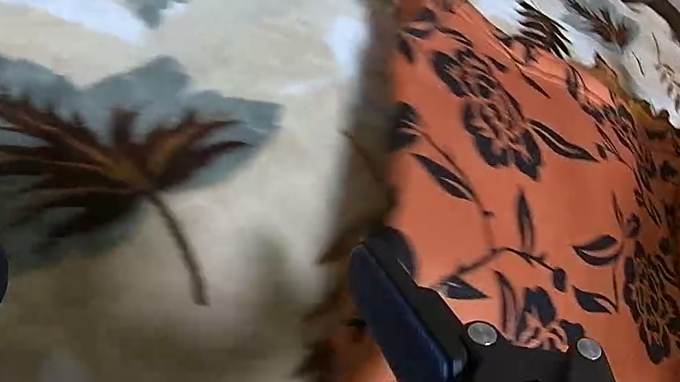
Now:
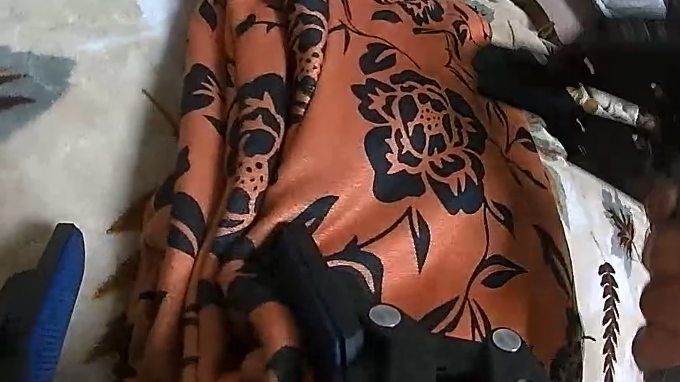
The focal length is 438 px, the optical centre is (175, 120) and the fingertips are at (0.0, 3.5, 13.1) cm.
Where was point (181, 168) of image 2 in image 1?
[388, 203]
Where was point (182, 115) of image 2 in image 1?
[387, 153]
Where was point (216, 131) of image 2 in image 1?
[423, 169]
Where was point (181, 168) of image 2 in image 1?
[387, 204]
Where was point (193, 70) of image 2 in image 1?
[395, 109]
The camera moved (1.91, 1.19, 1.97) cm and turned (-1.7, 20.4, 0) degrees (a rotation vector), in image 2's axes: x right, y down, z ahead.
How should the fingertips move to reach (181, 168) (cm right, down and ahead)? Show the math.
In image 1: (388, 203)
Lens distortion: too large to triangulate
Depth ~ 13.6 cm
Right of the camera = (x - centre x) * depth / focal length = (181 - 175) * 13.6 / 438 = 0.2 cm
Down from the camera = (y - centre y) * depth / focal length = (168 - 120) * 13.6 / 438 = 1.5 cm
Offset = (right, down, depth) - fingertips = (0.2, 1.5, 13.6) - (0.0, 3.5, 13.1) = (0.2, -2.0, 0.5) cm
If I closed now, would that point be between the fingertips? maybe
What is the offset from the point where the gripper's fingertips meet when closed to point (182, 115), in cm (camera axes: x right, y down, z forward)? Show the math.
In image 1: (387, 153)
Lens distortion: too large to triangulate
Depth ~ 15.3 cm
Right of the camera = (x - centre x) * depth / focal length = (182 - 175) * 15.3 / 438 = 0.2 cm
Down from the camera = (y - centre y) * depth / focal length = (115 - 120) * 15.3 / 438 = -0.2 cm
Offset = (right, down, depth) - fingertips = (0.2, -0.2, 15.3) - (0.0, 3.5, 13.1) = (0.2, -3.7, 2.2) cm
If I closed now, would that point be between the fingertips? no
